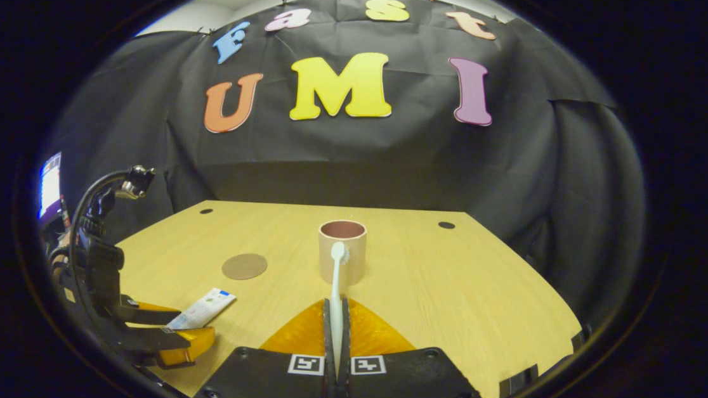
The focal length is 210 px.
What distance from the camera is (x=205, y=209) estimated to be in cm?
61.7

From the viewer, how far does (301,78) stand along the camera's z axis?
58.5 cm

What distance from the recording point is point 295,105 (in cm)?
61.7

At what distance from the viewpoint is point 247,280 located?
280mm

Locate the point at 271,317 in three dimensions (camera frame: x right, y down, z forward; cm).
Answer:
(-10.9, 17.9, 21.1)

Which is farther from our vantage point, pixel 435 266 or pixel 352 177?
pixel 352 177

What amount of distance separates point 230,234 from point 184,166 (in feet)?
1.735

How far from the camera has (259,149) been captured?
660 millimetres

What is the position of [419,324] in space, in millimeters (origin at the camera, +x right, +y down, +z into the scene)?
(90, 186, 210)

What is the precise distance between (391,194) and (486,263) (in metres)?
0.400

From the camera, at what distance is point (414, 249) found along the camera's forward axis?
423mm

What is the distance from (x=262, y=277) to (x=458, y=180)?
2.132 ft

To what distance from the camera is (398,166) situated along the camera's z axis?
63.7 cm

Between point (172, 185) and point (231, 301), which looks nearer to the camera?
point (231, 301)

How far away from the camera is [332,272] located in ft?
0.953

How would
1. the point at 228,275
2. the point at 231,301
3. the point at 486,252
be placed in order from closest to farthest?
1. the point at 231,301
2. the point at 228,275
3. the point at 486,252

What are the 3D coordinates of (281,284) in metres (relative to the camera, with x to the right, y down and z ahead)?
(-0.115, 0.155, 0.284)

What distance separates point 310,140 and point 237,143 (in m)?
0.285

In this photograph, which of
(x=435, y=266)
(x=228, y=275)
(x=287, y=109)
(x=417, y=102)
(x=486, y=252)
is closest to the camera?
(x=228, y=275)

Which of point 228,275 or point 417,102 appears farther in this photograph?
point 417,102

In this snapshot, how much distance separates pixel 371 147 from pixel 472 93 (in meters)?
0.421

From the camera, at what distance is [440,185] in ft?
2.101

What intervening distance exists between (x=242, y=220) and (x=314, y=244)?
276 millimetres
